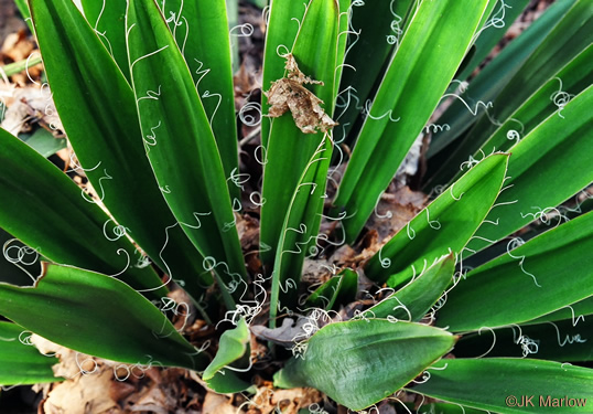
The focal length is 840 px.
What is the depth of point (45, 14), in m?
0.553
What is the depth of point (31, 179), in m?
0.610
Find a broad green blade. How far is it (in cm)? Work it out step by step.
Location: (299, 231)
Opposite edges: (272, 326), (327, 134)
Span in pixels = sqrt((327 - 272)^2 + (326 - 134)^2) = 200 px
Physical span: about 15.6 cm
Distance = focal length * physical span / span in pixels = 840 * 15.6 / 200 = 65.5 cm
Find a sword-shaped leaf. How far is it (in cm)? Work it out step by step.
Location: (365, 359)
Opposite edges: (275, 379), (455, 337)
Span in pixels = sqrt((455 - 275)^2 + (379 - 337)^2) = 185 px
Physical span: about 12.0 cm
Distance = focal length * physical span / span in pixels = 840 * 12.0 / 185 = 54.5 cm
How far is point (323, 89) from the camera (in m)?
0.626
